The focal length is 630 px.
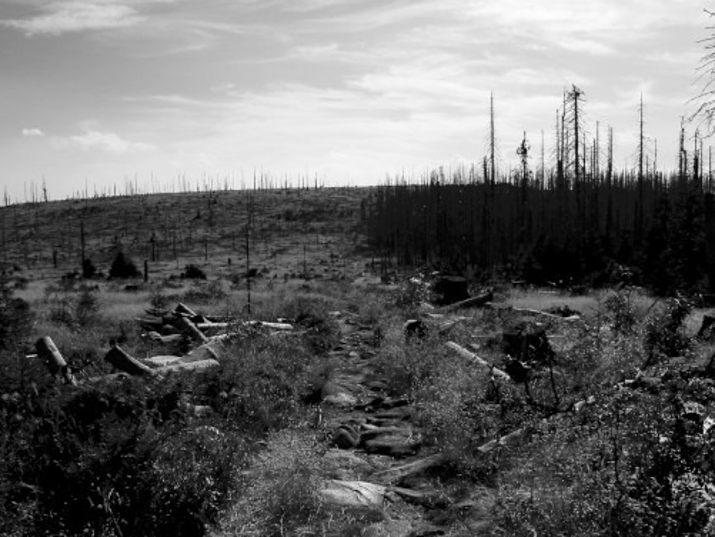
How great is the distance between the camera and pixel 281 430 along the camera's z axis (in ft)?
24.6

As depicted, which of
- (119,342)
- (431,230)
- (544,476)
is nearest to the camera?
(544,476)

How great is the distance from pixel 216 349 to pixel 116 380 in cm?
497

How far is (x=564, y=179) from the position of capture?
50.9 meters

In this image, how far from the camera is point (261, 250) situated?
202ft

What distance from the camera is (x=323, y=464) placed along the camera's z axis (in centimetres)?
654

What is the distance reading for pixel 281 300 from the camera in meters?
21.3

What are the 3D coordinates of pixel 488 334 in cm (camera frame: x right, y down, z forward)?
(282, 143, 1365)

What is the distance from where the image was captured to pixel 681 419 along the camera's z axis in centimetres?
492

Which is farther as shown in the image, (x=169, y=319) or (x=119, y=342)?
(x=169, y=319)

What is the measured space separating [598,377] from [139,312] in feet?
44.5

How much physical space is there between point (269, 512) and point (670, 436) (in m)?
3.26

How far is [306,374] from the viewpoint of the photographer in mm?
9828

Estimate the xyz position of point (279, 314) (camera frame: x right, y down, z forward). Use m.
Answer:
(-2.09, 1.24, 16.72)

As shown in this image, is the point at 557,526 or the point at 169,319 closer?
the point at 557,526

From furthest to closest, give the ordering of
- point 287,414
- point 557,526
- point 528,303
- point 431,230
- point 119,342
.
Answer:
point 431,230, point 528,303, point 119,342, point 287,414, point 557,526

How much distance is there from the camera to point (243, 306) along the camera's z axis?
62.9ft

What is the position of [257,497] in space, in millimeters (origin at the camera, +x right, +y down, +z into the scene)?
(-882, 2022, 5537)

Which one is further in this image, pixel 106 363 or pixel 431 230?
pixel 431 230

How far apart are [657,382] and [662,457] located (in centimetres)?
76

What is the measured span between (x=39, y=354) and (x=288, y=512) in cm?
560

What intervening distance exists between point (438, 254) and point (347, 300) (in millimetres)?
21927

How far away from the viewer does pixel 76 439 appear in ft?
16.5
